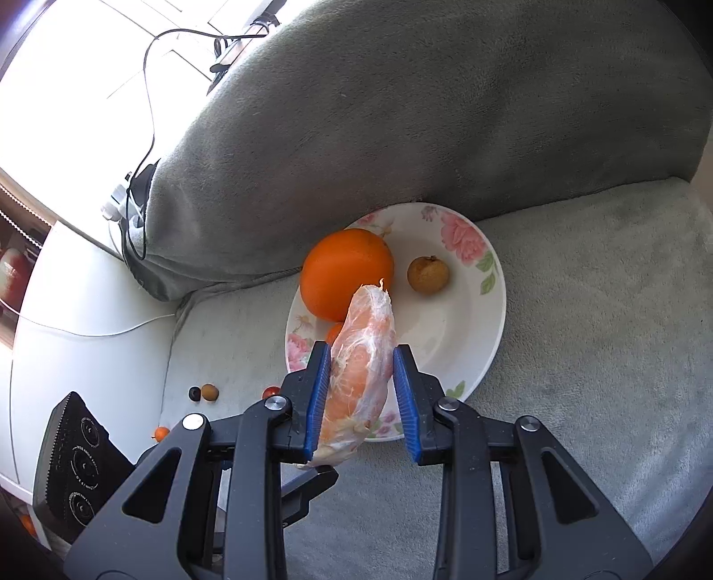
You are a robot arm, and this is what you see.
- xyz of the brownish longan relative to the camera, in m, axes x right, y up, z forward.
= (0.048, 0.005, 0.180)
